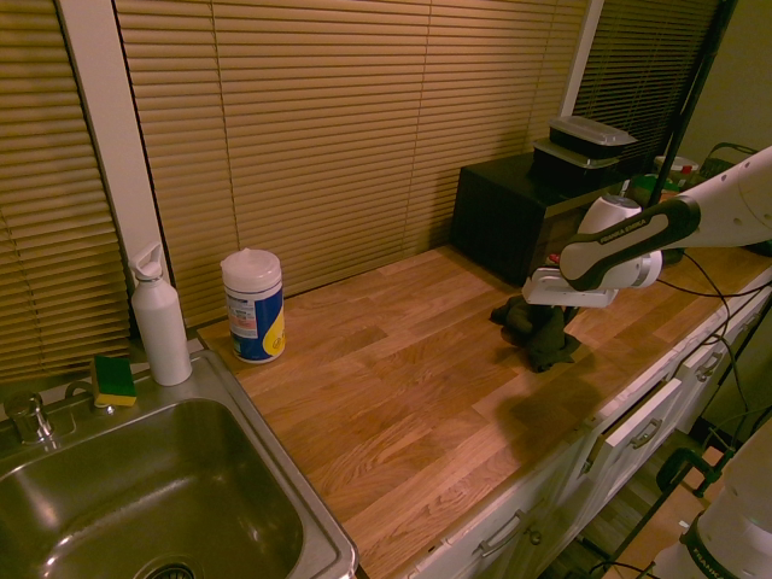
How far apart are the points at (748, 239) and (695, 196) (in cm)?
8.6
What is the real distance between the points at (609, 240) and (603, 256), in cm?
2.7
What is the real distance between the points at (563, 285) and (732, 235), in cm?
36.2
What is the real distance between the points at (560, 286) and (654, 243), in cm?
30.1
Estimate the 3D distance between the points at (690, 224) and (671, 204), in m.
0.039
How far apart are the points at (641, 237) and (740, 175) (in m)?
0.137
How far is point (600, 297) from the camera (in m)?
1.009
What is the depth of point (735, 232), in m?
0.627
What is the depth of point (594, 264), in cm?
77.8
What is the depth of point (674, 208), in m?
0.659
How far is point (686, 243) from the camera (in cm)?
66.8
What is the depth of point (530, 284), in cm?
98.9
